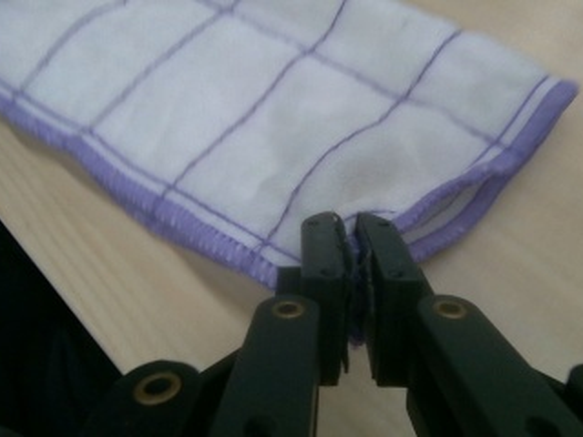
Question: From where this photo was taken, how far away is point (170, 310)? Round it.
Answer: 13 centimeters

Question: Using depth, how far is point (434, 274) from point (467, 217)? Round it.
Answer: 2 centimeters

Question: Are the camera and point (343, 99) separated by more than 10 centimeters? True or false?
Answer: true

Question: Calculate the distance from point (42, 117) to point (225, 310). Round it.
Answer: 10 centimeters

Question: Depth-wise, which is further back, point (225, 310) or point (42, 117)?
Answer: point (42, 117)

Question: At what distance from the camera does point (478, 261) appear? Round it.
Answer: 12 centimeters

